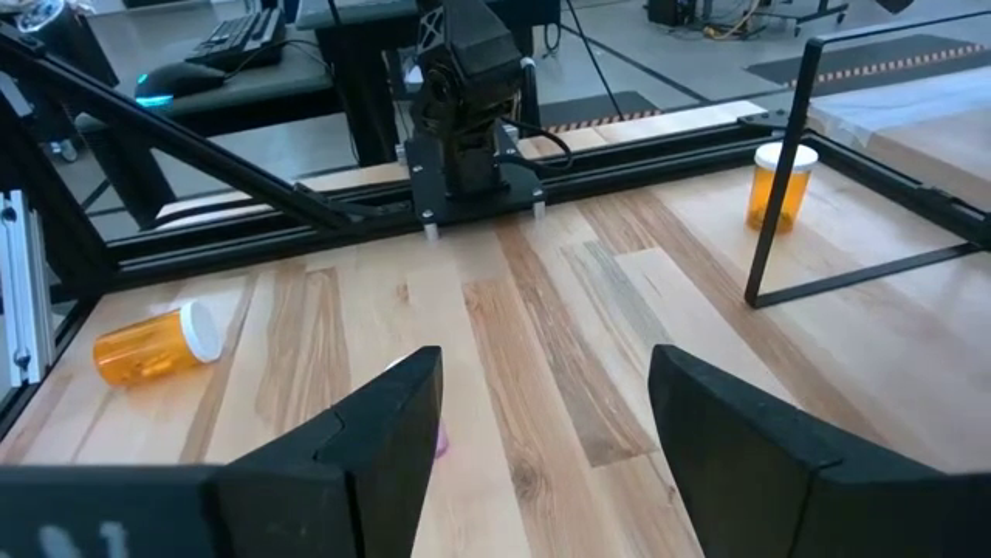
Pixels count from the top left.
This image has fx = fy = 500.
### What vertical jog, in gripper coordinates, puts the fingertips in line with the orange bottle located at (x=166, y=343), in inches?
4.2 in down

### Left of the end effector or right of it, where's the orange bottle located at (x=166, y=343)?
left

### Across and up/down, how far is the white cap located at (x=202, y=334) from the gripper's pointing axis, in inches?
9.0 in left, 4.2 in down

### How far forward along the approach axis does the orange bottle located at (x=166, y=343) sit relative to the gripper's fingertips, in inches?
8.5 in

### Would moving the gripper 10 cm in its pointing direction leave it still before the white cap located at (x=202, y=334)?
yes

